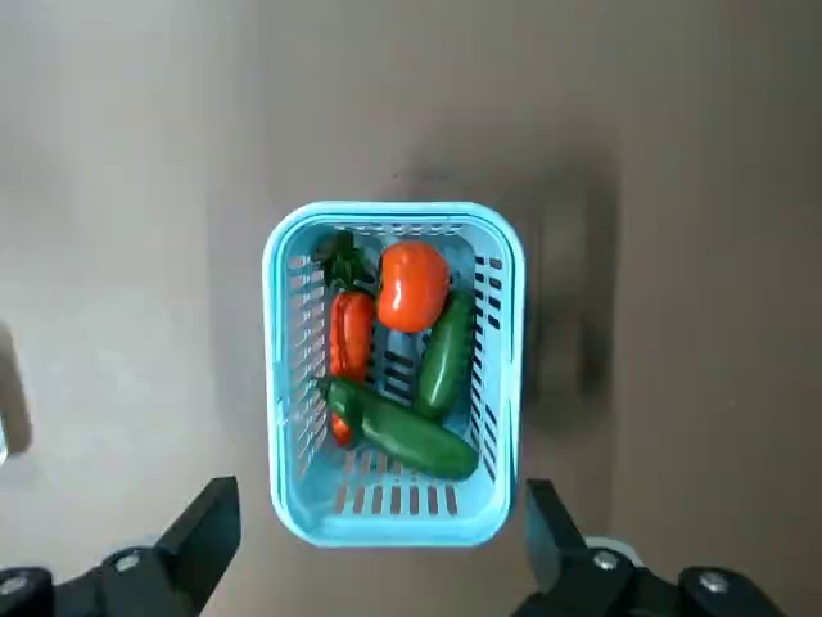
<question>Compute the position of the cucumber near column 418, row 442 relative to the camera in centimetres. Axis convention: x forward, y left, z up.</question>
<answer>(47.1, -0.5, -12.5)</answer>
